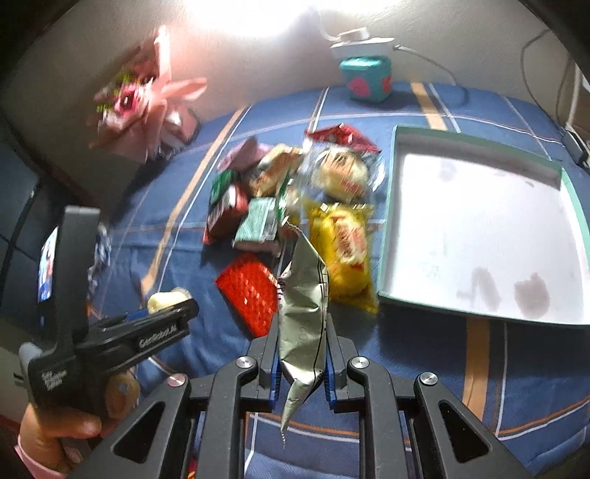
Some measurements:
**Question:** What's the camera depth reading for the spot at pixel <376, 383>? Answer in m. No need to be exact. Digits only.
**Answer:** 0.07

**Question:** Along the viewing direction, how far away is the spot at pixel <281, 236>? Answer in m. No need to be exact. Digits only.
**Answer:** 0.23

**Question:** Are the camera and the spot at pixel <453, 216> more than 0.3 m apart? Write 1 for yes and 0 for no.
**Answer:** 0

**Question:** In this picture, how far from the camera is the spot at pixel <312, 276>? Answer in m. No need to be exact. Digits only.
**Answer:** 0.11

